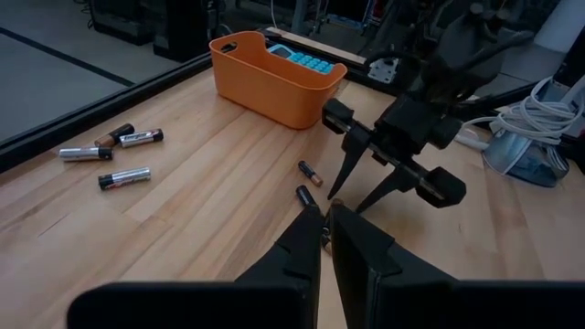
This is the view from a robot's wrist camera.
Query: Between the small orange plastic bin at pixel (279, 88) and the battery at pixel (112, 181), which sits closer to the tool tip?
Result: The battery is nearer.
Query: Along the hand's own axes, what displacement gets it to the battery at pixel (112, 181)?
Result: You'd move 200 mm left, 63 mm down and 186 mm forward.
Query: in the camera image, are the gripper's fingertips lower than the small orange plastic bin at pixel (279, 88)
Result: Yes.
